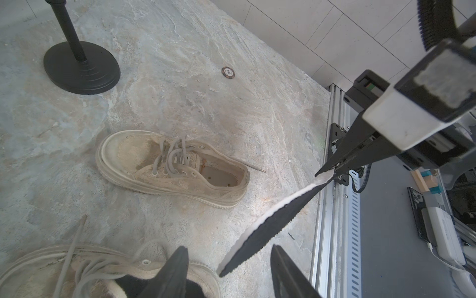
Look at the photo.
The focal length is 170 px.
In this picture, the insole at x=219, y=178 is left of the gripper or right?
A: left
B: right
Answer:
A
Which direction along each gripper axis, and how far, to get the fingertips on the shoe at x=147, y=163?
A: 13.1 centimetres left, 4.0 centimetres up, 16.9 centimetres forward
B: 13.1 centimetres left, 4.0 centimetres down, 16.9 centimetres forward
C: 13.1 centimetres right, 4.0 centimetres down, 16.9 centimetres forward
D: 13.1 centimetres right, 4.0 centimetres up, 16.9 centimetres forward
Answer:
B
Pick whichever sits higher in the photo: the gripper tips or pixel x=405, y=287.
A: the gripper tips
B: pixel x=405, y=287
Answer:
A
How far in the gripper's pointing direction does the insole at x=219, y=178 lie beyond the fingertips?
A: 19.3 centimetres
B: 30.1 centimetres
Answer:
A
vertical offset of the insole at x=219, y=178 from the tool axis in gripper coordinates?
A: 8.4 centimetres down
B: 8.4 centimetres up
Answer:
A
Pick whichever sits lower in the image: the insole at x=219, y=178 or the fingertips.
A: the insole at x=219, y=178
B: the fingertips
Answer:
B
